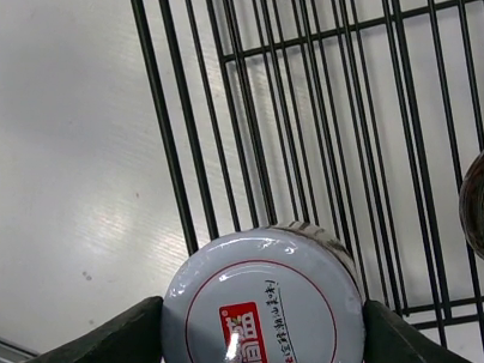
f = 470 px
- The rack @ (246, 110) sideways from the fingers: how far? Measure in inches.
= left: 0.8
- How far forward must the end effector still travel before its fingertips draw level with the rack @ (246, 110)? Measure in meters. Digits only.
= 0.223
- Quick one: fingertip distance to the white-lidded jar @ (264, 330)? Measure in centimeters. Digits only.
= 1.2
